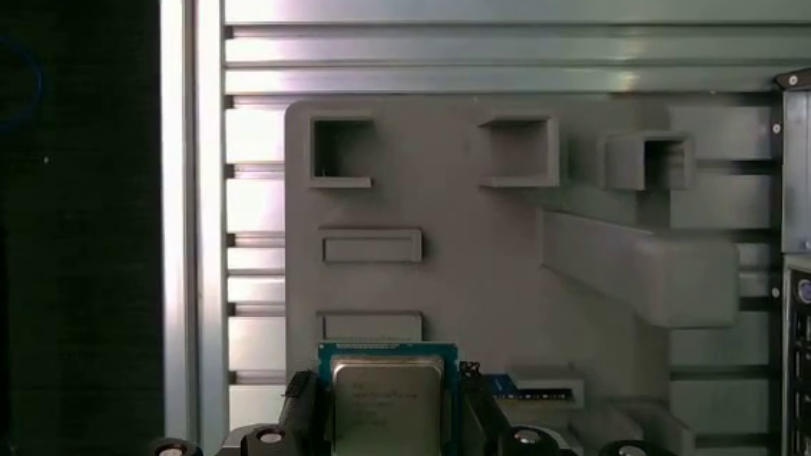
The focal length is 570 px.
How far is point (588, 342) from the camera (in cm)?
32.1
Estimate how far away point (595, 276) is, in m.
0.249
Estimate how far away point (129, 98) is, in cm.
119.2
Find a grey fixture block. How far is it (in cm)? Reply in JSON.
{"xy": [677, 280], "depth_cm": 18.0}
